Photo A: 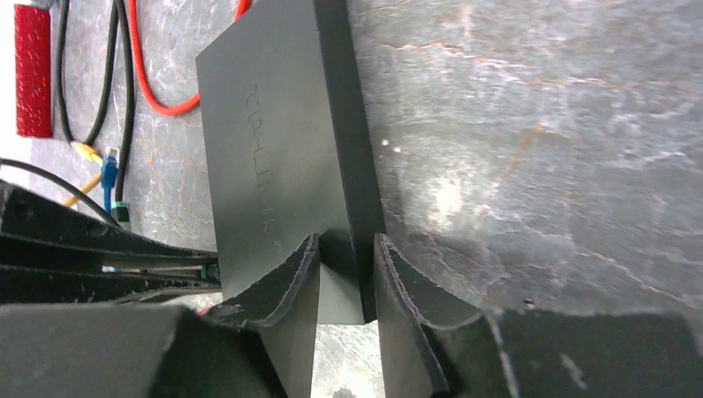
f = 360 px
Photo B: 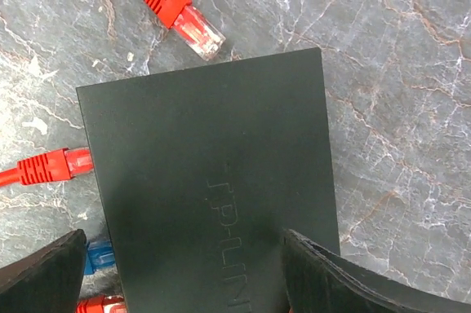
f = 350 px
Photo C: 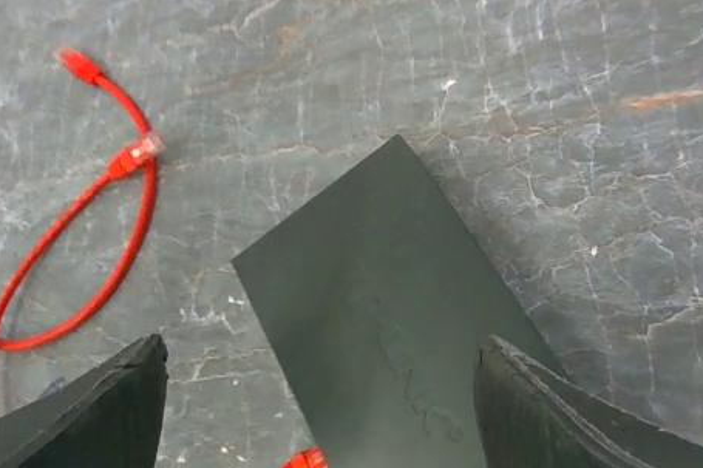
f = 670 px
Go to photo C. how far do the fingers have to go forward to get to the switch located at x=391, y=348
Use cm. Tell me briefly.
Something like 6.7 centimetres.
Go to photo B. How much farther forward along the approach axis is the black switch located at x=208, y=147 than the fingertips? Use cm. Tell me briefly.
Roughly 2.6 centimetres ahead of the tips.
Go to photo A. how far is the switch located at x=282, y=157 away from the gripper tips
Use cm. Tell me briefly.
Estimated at 5.0 centimetres.
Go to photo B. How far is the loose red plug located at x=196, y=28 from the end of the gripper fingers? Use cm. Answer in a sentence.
The loose red plug located at x=196, y=28 is 8.9 centimetres away.
